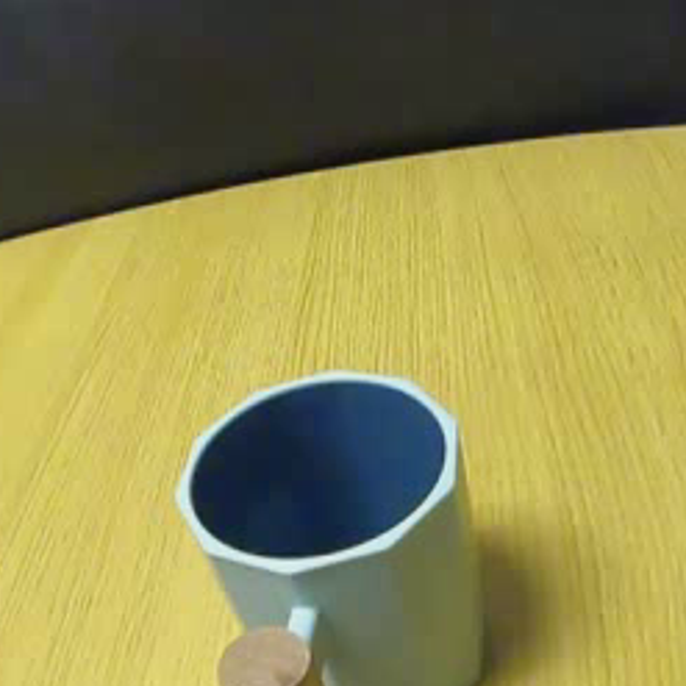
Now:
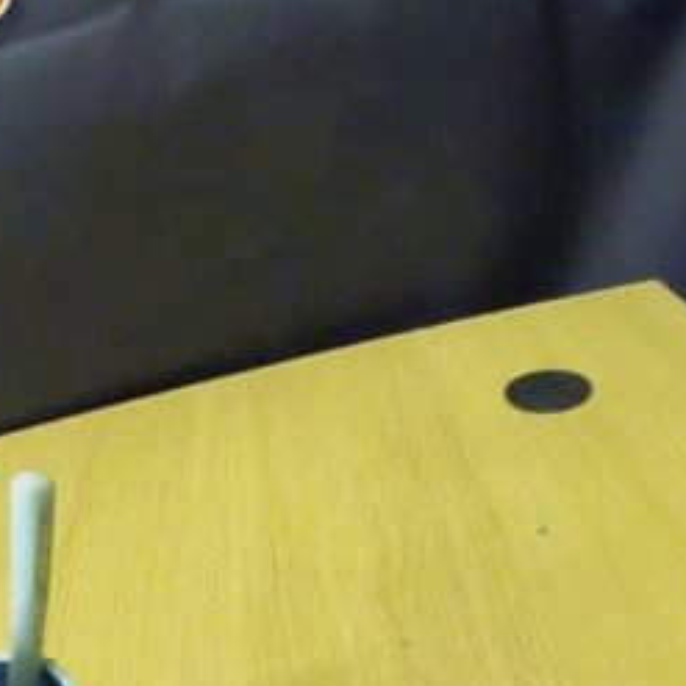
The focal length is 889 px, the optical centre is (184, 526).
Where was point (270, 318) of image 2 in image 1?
[513, 99]
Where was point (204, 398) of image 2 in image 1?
[443, 173]
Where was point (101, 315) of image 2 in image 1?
[334, 79]
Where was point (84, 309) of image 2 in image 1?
[316, 72]
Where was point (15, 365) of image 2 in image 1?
[235, 125]
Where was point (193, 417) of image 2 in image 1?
[435, 190]
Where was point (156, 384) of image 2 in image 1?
[386, 156]
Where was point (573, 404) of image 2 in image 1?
out of view
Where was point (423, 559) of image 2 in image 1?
out of view
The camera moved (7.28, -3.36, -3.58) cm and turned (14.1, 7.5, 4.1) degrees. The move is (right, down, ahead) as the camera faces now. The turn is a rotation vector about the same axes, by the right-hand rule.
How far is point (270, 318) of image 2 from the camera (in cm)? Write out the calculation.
Match in image 1: (513, 99)
Lens distortion: too large to triangulate
Depth by eye ≈ 67.7 cm
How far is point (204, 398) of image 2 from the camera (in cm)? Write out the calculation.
Match in image 1: (443, 173)
Lens distortion: too large to triangulate
Depth by eye ≈ 66.0 cm
